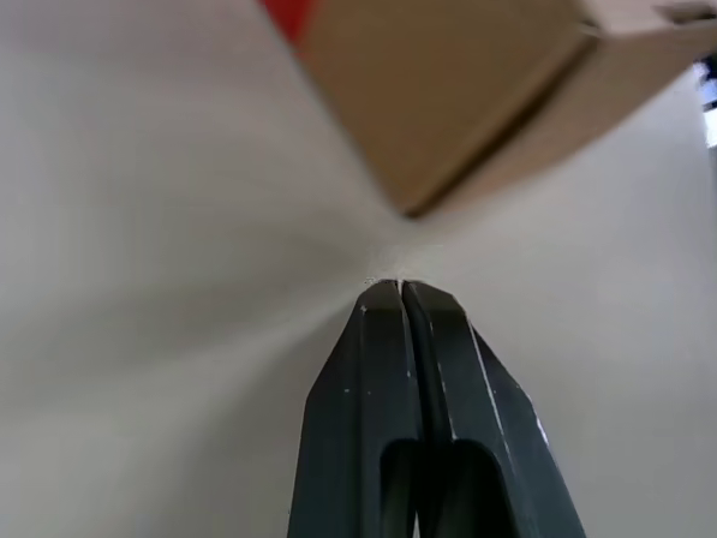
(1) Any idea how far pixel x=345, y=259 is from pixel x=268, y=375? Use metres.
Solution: ~0.030 metres
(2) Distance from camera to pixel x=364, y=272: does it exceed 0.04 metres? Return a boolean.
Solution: true
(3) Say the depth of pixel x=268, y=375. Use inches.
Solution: Maybe 3.4 inches.
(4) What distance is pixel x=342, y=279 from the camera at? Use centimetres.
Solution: Approximately 10.0 centimetres.
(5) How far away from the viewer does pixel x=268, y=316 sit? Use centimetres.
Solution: 9.0 centimetres from the camera.
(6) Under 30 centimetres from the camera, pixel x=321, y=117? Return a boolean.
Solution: true
